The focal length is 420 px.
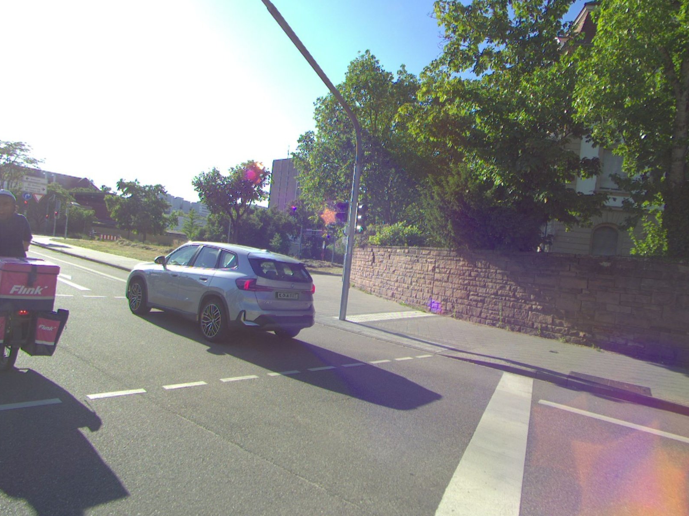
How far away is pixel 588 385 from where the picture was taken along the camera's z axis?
23.0 feet

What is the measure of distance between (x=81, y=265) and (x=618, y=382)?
20.8 m

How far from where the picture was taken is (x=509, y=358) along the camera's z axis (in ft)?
28.1

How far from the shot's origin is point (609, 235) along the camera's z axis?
83.9 feet

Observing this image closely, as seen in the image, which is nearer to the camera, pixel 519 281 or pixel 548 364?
pixel 548 364

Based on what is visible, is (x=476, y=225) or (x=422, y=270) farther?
(x=422, y=270)

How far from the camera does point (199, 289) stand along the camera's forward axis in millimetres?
7389

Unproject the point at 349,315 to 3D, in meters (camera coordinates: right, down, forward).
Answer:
(0.16, 1.69, 12.81)

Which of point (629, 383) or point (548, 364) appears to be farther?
point (548, 364)

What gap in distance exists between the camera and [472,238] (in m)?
13.6

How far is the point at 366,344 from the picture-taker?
28.9ft

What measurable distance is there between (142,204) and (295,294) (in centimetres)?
8329

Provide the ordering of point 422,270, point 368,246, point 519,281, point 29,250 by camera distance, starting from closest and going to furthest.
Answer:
point 29,250, point 519,281, point 422,270, point 368,246

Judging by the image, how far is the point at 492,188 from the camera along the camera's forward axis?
13215 mm

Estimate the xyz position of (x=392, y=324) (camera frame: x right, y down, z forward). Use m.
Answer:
(1.38, 1.80, 11.92)

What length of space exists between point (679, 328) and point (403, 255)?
9.80 m

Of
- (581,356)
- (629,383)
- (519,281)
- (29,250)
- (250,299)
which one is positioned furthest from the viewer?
(519,281)

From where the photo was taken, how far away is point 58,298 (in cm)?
421

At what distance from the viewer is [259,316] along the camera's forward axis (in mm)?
6582

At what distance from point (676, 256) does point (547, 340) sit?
364 centimetres

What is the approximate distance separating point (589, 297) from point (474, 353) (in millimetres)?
4293

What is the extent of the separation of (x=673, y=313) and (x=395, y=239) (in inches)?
460

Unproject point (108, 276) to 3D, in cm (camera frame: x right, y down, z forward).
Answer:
(-884, 68, 1635)
